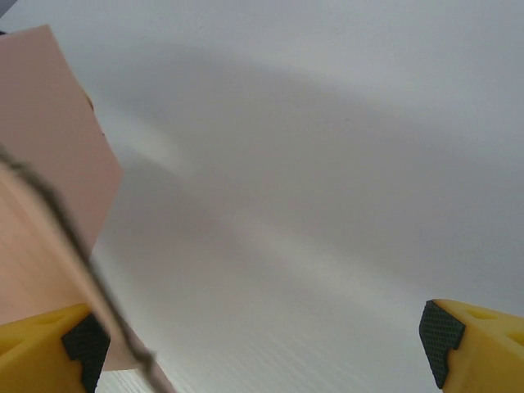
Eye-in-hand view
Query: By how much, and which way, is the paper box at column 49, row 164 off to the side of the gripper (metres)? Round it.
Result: left 0.12m
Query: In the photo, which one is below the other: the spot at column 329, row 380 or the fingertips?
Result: the spot at column 329, row 380
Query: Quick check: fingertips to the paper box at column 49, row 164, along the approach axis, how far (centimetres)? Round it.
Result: roughly 9cm
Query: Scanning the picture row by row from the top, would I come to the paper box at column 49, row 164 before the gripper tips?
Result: yes
